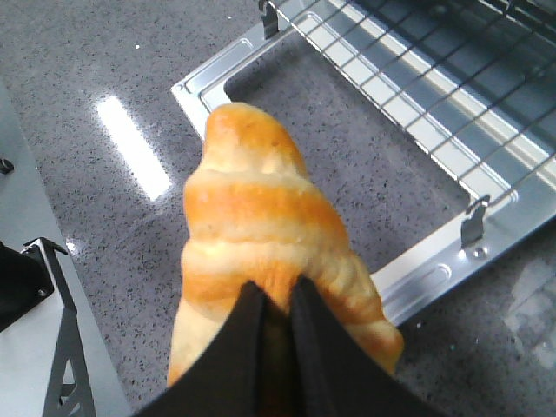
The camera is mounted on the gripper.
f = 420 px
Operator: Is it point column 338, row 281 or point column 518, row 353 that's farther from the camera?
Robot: point column 518, row 353
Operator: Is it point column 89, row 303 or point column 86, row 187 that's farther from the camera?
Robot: point column 86, row 187
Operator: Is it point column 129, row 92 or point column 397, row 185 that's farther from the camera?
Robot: point column 129, row 92
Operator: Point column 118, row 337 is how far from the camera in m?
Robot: 0.33 metres
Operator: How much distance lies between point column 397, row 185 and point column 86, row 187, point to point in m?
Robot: 0.30 metres
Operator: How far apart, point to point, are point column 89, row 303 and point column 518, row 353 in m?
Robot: 0.32 metres
